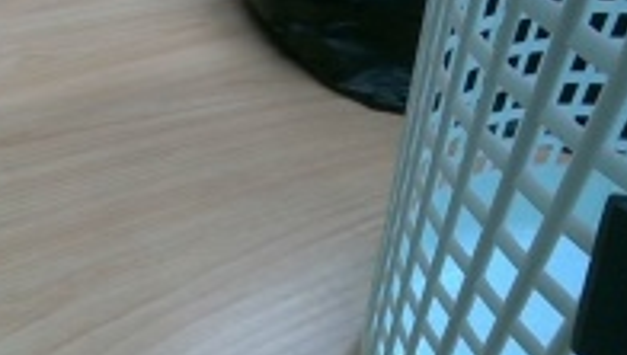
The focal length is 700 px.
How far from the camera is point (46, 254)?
0.233m

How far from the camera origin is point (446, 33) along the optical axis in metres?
0.139

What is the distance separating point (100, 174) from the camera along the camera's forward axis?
0.271 metres

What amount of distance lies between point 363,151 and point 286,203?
54mm

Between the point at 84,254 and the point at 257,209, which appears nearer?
the point at 84,254

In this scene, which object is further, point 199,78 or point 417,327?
point 199,78

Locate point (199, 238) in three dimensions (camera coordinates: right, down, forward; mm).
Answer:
(-43, 23, 256)

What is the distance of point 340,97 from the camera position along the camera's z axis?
1.149 feet

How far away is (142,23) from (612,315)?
32.4cm

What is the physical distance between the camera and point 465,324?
15.1 centimetres

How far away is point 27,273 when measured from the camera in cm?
22.4

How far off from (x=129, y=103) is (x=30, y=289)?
11.9 centimetres

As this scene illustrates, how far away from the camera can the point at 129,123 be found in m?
0.302

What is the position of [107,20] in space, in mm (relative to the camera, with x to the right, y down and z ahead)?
(-113, -86, 370)

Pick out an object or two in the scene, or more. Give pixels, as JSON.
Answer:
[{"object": "basket", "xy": [612, 46]}]

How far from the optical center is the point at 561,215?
0.107 meters

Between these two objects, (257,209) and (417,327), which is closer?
(417,327)

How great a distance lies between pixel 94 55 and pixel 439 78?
23.9 cm
